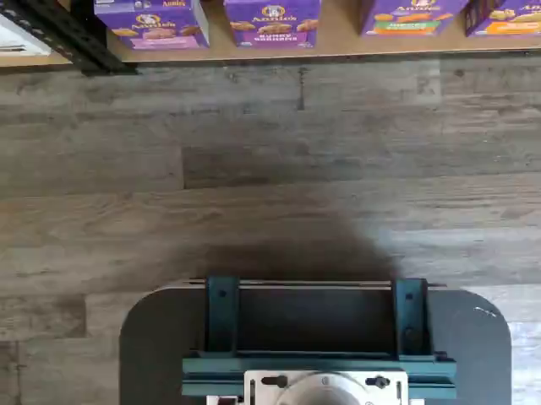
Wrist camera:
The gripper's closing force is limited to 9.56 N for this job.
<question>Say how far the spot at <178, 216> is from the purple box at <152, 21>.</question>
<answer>The 3D distance between the spot at <178, 216> and the purple box at <152, 21> comes to 372 mm.</answer>
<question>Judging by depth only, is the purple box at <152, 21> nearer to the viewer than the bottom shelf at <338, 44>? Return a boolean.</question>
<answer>true</answer>
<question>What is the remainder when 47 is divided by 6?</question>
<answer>The remainder is 5.</answer>
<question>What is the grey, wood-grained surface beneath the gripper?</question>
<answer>A plank floor</answer>
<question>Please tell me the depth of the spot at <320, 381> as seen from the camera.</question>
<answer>The spot at <320, 381> is at a depth of 547 mm.</answer>
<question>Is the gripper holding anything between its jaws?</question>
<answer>No, there is nothing between its jaws.</answer>
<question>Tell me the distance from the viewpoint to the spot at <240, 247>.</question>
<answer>The distance from the camera to the spot at <240, 247> is 988 mm.</answer>
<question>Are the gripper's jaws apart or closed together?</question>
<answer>The gripper's jaws are apart.</answer>
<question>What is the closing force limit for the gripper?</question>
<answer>9.56 N</answer>
